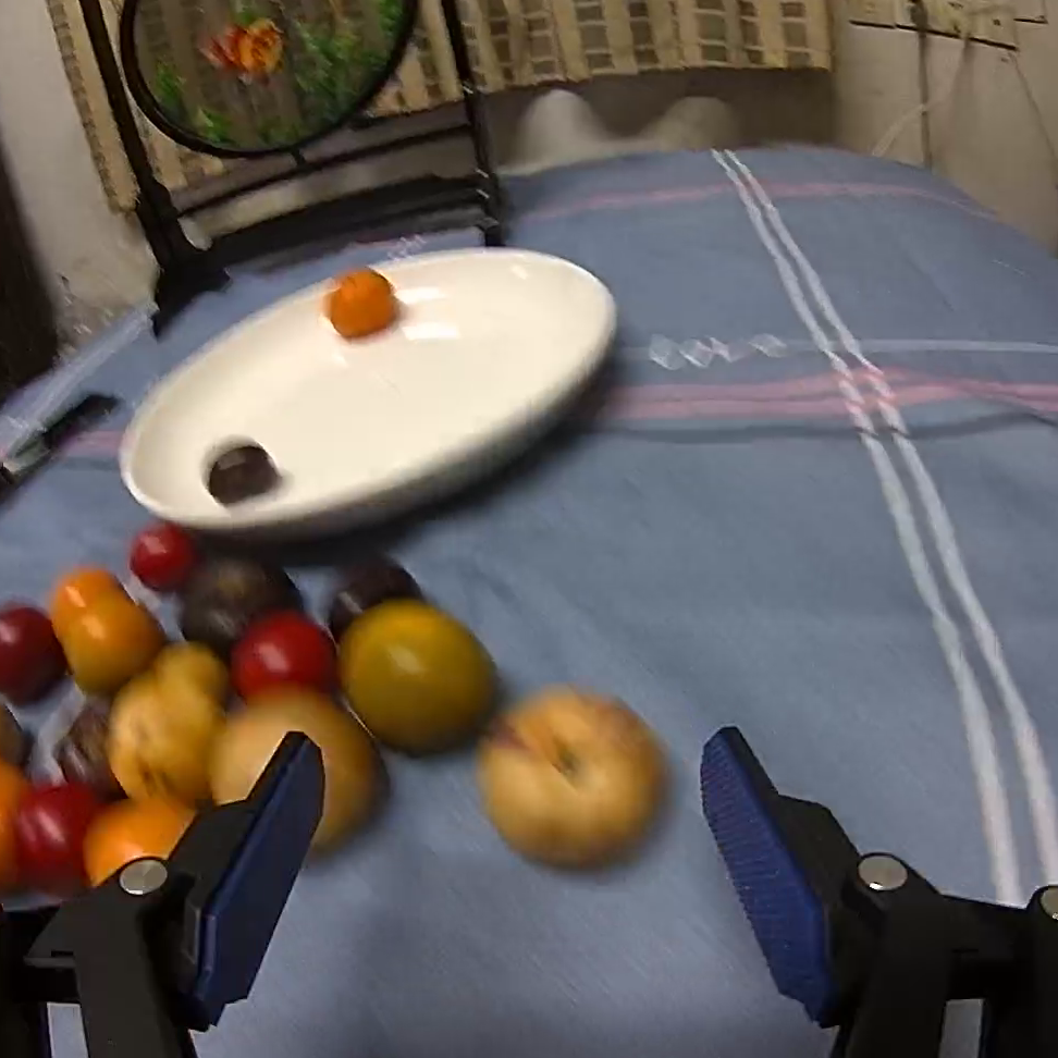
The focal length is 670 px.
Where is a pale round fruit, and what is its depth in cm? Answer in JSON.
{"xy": [570, 774], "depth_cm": 13.7}
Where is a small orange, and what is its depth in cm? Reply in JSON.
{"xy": [359, 303], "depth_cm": 37.0}
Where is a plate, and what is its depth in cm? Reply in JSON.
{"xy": [390, 420], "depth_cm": 31.0}
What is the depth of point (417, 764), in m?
0.174
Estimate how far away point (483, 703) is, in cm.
16.7
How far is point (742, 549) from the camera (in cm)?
20.7
